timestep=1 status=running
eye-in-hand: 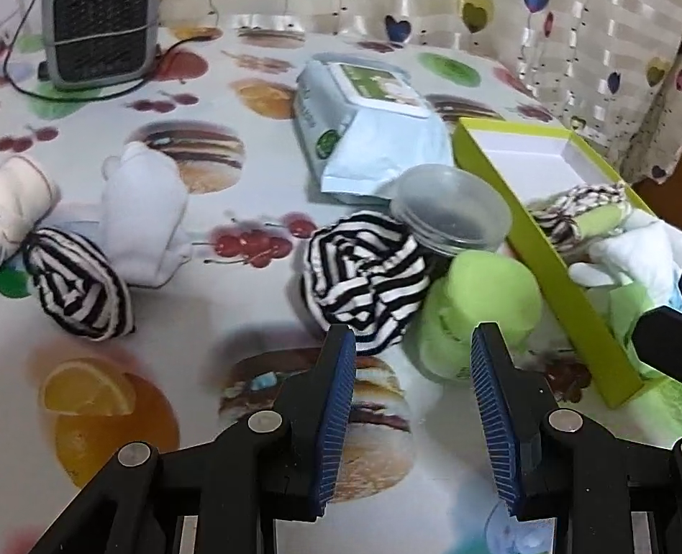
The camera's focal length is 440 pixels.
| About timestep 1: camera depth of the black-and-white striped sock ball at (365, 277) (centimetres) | 23.2 |
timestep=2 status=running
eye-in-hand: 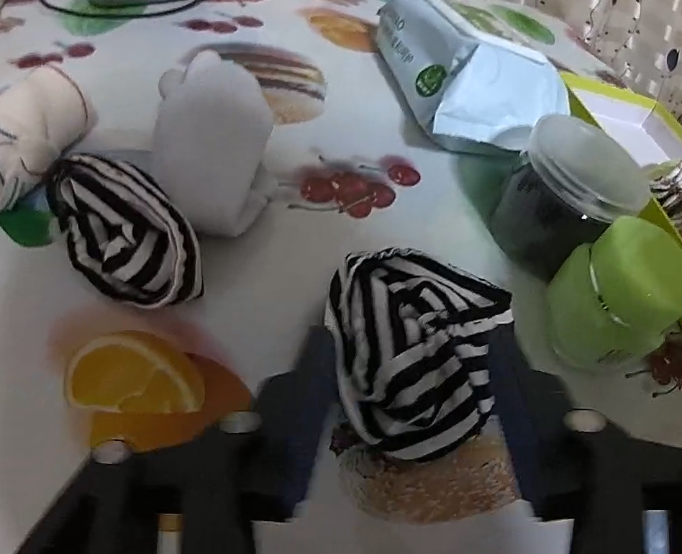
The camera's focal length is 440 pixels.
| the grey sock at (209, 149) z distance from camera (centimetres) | 16.7 |
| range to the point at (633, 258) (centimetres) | 14.6 |
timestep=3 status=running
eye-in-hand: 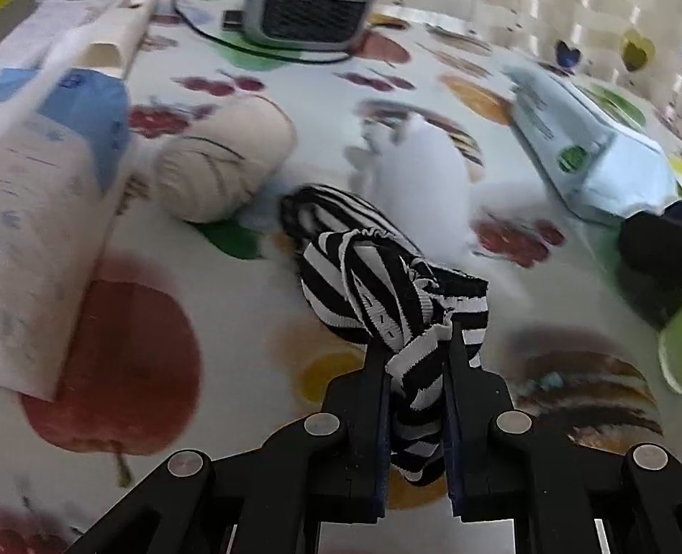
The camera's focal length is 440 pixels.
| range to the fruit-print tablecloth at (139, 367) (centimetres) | 16.5 |
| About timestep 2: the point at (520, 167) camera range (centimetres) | 19.9 |
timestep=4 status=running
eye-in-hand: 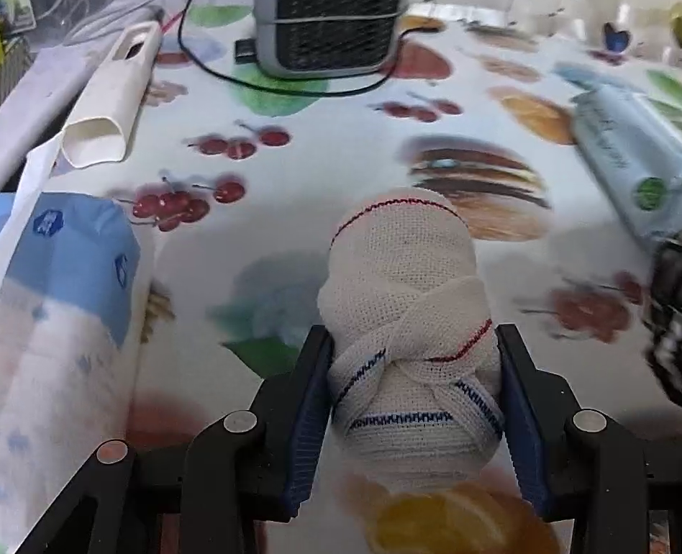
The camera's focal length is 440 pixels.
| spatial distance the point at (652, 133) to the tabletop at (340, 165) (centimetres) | 20.5 |
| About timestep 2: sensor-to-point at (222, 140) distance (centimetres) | 16.9 |
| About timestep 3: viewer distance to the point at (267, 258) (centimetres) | 21.3 |
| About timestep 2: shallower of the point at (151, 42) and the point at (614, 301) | point at (614, 301) |
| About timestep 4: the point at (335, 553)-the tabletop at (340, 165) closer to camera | point at (335, 553) |
